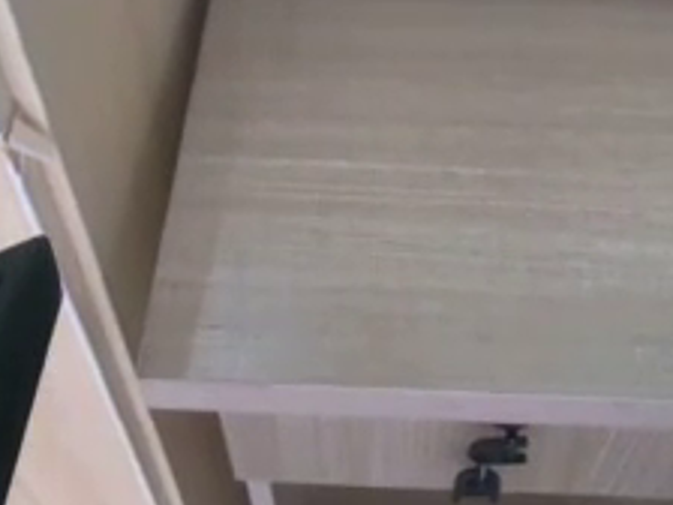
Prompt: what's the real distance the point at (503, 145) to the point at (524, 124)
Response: Approx. 2.0 cm.

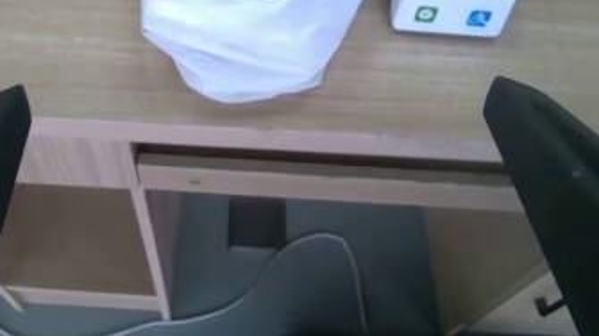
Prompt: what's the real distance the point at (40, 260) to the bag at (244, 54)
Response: Approx. 72.9 cm.

